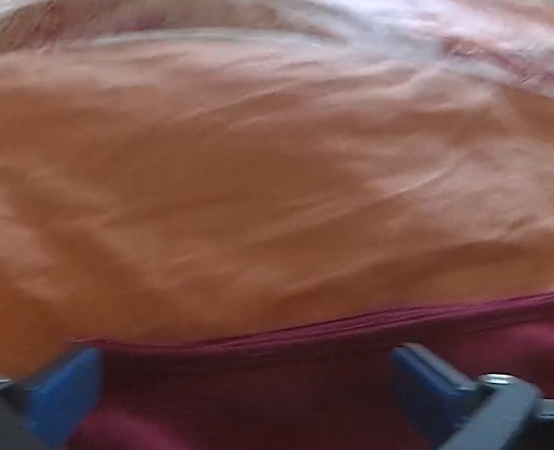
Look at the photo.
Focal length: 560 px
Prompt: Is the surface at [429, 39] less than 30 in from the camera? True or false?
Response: true

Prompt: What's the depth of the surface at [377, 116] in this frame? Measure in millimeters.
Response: 286 mm

